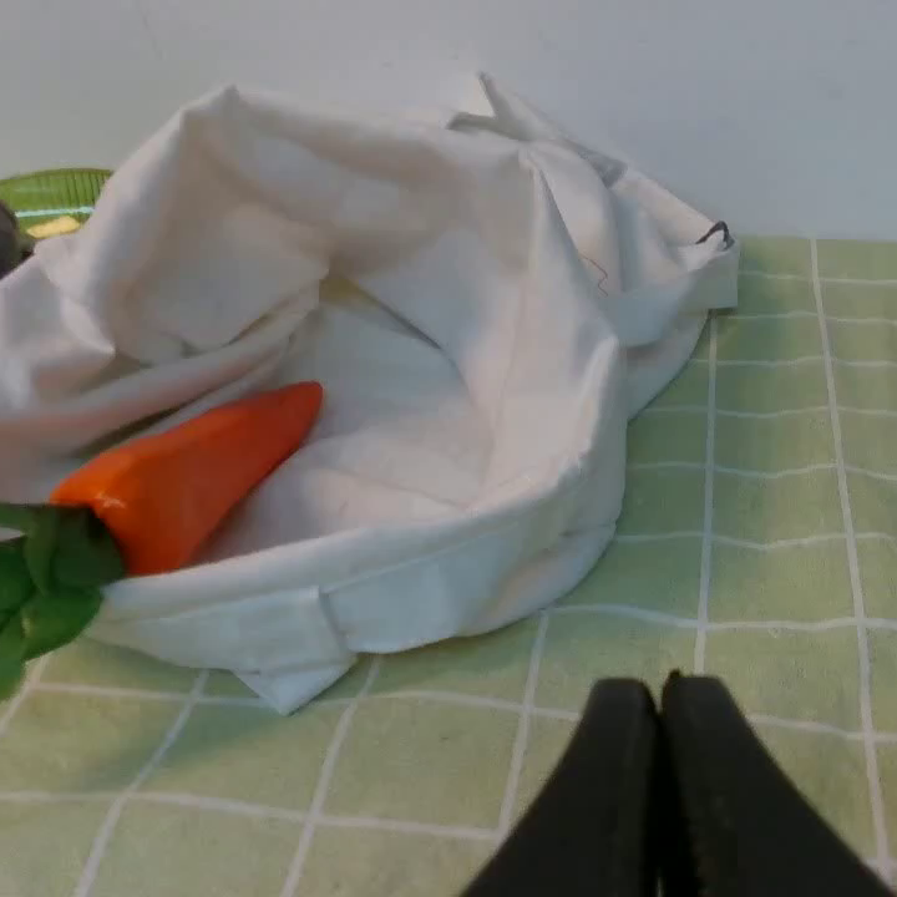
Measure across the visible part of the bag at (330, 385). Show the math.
True span ~ 17.6 cm
Opposite edges: (52, 239), (610, 533)
Span in the image = sqrt((610 - 52)**2 + (533 - 239)**2) = 631 px
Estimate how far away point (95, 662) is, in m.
0.32
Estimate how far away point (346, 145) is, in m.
0.35
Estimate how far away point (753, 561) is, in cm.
35.2
